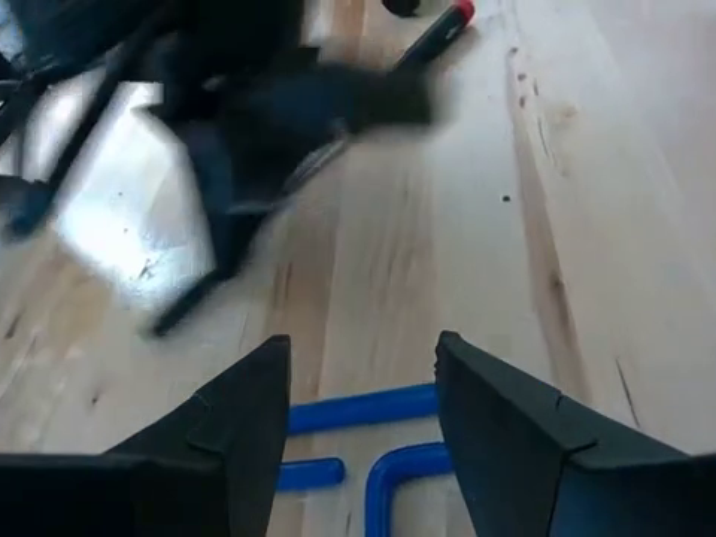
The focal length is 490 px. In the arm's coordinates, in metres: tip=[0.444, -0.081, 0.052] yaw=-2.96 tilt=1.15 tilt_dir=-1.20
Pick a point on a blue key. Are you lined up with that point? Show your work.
Blue key: pixel (357, 406)
Spot straight below the gripper: (424, 447)
Offset right in the picture ≈ -0.020 m
Offset up in the picture ≈ 0.017 m
Picture right, in the arm's axes = (cos(yaw), sin(yaw)) = (cos(-2.96), sin(-2.96)) = (-0.984, -0.181)
Picture up, in the arm's axes = (-sin(yaw), cos(yaw)) = (0.181, -0.984)
Move = offset right * picture right + offset up * picture up = -0.020 * (-0.984, -0.181) + 0.017 * (0.181, -0.984) = (0.023, -0.013) m
New position = tip + move = (0.444, -0.081) + (0.023, -0.013) = (0.467, -0.094) m
Length of the move = sqrt(0.023^2 + (-0.013)^2) = 0.026 m
Lined up (within 0.02 m)? 0.026 >= 0.02, so no
